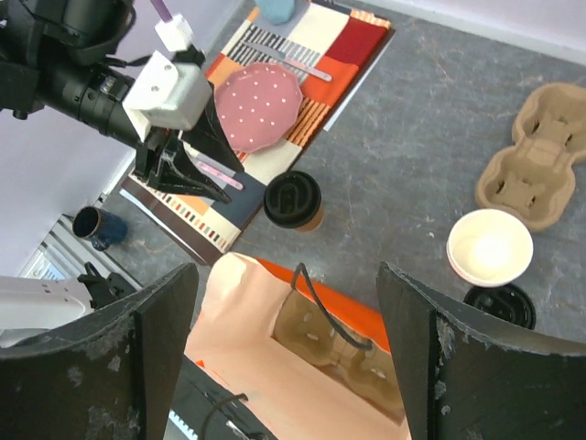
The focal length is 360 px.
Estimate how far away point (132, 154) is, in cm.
77.1
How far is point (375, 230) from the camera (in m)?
0.57
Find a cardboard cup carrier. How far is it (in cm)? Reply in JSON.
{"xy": [536, 170], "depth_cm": 48.5}
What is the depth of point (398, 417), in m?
0.46
